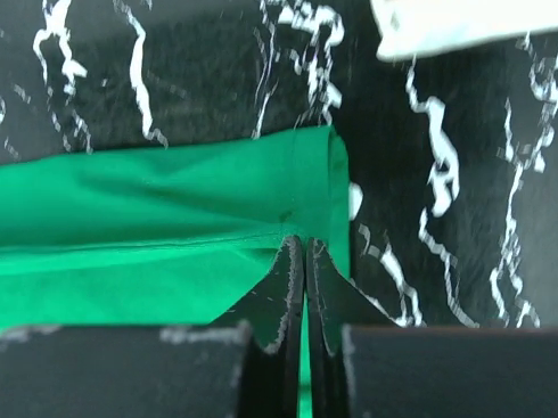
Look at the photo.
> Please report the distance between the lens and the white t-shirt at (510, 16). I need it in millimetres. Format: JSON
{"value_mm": 162}
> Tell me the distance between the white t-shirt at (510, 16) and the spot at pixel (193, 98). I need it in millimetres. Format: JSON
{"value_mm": 146}
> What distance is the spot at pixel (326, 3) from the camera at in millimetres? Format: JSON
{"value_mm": 199}
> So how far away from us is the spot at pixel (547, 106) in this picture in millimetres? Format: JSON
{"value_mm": 186}
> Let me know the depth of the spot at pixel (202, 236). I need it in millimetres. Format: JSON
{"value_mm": 225}
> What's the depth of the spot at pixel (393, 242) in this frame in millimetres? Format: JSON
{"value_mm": 213}
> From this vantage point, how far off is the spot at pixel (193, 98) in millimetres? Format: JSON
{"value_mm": 222}
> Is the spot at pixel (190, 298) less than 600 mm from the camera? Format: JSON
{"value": true}
